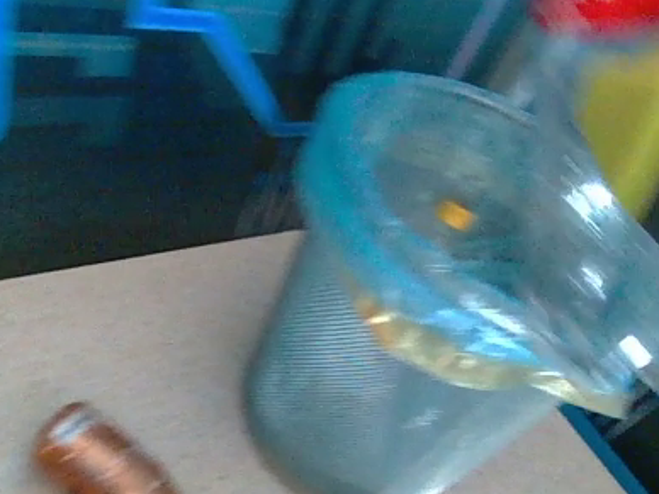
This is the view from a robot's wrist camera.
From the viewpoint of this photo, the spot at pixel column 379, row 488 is 50.6 cm away.
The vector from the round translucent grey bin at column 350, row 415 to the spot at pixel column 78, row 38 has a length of 32.4 cm.
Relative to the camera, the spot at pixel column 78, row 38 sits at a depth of 46.8 cm.
